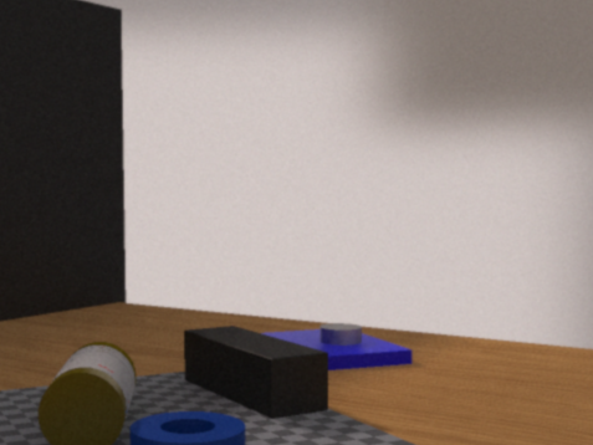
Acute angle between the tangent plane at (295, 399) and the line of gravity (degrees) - 0°
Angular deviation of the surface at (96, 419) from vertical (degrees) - 0°
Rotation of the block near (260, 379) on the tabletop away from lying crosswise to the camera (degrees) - 57°
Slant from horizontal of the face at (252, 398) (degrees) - 90°
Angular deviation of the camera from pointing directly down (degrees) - 88°
